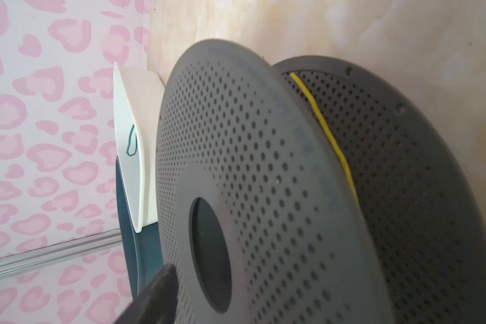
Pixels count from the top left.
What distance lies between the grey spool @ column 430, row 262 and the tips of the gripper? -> Around 0.067m, I'd say.
